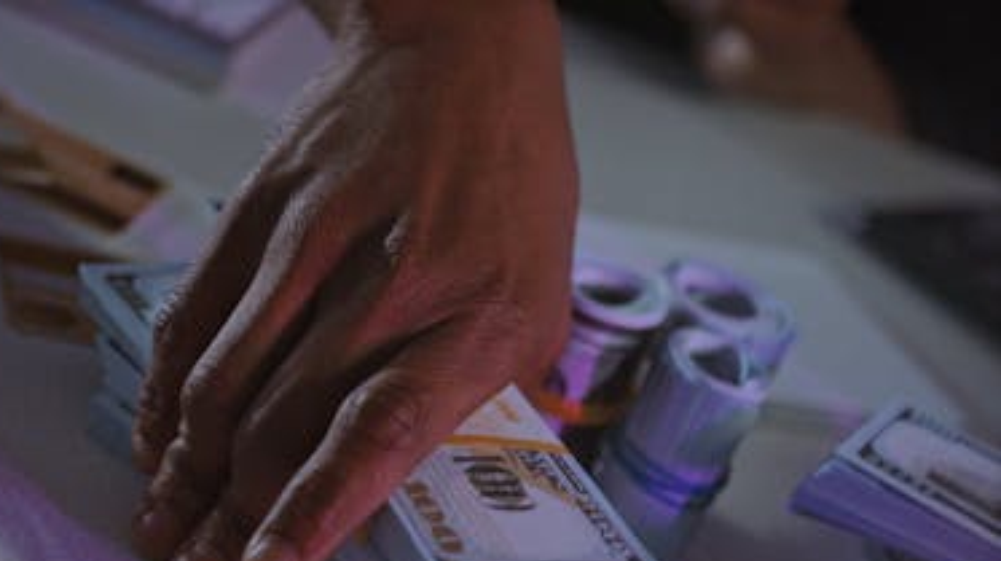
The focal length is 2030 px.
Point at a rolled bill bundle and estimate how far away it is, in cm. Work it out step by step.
Position in the image: (602, 350)
Endpoints: (570, 446), (629, 267)
Span in pixels = sqrt((629 - 570)**2 + (446 - 267)**2) = 188 px
Real span ~ 4.9 cm
Distance from the camera = focal length * real span / span in pixels = 2030 * 4.9 / 188 = 52.9 cm
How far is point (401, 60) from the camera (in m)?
0.510
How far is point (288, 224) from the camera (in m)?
0.483
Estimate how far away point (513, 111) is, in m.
0.512
